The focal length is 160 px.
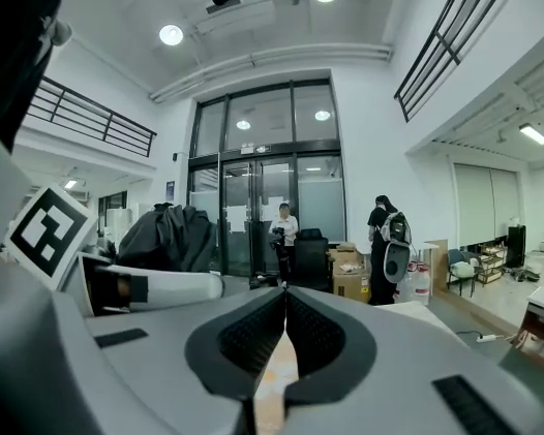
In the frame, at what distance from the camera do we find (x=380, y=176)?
2074 millimetres

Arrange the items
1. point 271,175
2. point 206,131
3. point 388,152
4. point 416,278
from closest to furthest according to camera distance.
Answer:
point 416,278 < point 388,152 < point 271,175 < point 206,131

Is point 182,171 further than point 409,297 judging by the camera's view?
Yes

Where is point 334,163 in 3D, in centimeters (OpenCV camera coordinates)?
(111.0, -96.9, 254.5)

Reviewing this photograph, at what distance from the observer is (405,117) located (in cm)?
175.8

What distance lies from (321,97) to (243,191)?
2.51 m

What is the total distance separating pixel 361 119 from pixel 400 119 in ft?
2.45

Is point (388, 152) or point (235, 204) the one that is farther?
point (235, 204)

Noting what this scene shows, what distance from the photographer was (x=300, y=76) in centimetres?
254.1

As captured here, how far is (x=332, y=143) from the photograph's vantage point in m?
2.45

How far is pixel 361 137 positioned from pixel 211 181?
305.5cm

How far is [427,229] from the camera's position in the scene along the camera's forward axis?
1826mm

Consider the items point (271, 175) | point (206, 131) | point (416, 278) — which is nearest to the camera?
point (416, 278)

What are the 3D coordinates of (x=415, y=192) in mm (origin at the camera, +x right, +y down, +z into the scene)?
(2303, -391, 1887)

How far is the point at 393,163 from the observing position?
1.99m

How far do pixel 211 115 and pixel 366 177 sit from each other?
376.4 cm

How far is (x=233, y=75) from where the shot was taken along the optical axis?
2761mm

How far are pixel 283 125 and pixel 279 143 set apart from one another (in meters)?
0.45

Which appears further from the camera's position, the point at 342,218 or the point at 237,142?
the point at 237,142

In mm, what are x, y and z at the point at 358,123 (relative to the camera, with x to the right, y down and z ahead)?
(1439, -1612, 2139)

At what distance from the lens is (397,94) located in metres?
1.75

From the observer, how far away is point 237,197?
3.04 m

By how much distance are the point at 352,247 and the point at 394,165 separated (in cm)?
152.4
